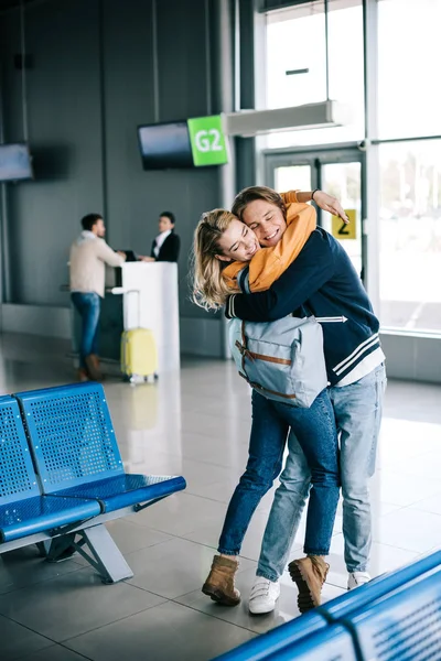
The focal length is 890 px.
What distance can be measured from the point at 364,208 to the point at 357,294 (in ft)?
22.0

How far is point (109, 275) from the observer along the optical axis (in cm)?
940

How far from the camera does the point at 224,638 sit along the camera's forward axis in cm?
313

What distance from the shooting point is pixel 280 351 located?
9.83 ft

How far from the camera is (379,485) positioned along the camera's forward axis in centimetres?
513

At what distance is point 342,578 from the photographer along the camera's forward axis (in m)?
3.68

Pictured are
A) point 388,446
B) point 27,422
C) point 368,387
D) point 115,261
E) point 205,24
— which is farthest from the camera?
point 205,24

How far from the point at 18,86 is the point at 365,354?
12148mm

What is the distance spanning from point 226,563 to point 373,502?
162 centimetres

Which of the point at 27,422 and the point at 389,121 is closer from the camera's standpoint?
the point at 27,422

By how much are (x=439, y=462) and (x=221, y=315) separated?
559 centimetres

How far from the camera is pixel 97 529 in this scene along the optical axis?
148 inches

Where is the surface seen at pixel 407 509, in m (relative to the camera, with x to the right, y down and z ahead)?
(0.98, 0.94, 4.65)

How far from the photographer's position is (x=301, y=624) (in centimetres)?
155

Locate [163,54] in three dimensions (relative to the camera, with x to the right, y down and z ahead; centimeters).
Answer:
(-73, -353, 1135)

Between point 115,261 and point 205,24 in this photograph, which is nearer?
point 115,261

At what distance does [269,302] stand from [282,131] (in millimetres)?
6983

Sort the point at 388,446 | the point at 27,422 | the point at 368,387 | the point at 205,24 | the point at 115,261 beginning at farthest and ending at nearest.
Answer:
the point at 205,24 → the point at 115,261 → the point at 388,446 → the point at 27,422 → the point at 368,387

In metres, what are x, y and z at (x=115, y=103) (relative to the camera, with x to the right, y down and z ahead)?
(-1.44, -3.12, 12.17)

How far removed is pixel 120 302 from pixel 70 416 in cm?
558

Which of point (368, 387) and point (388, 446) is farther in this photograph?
point (388, 446)

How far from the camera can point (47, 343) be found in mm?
12797

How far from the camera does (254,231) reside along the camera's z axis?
3.02 metres
